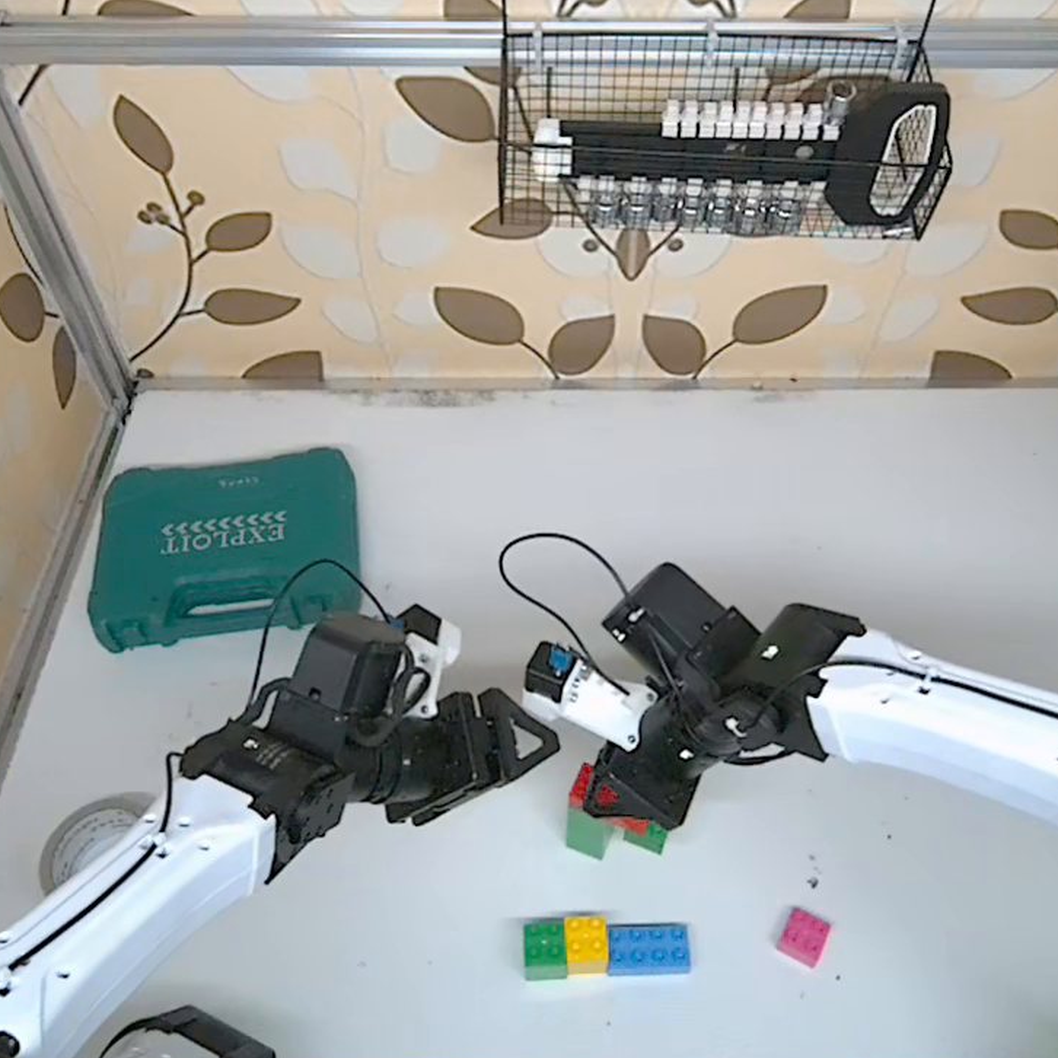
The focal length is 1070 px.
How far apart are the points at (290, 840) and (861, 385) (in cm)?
88.4
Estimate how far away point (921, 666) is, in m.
0.572
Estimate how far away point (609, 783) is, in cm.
72.9
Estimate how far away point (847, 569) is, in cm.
106.8
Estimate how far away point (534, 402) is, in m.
1.223
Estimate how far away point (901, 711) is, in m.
0.571
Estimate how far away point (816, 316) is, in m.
1.198
